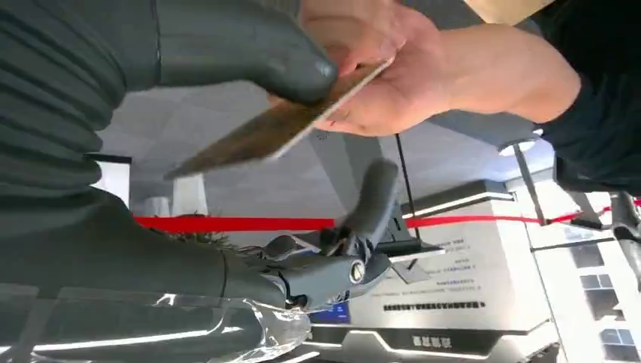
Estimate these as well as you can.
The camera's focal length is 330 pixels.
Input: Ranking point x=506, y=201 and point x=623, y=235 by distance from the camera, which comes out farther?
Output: point x=506, y=201
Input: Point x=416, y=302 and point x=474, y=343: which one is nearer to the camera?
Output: point x=474, y=343
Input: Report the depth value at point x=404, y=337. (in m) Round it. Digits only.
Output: 5.9
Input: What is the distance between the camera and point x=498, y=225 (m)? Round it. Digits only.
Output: 5.1
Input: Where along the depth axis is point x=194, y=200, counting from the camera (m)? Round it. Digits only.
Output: 2.9
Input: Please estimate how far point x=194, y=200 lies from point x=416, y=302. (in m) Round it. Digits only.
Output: 4.6
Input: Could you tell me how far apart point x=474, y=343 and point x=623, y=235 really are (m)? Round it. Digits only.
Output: 4.2
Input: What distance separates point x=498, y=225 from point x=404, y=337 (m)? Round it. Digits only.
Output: 2.6
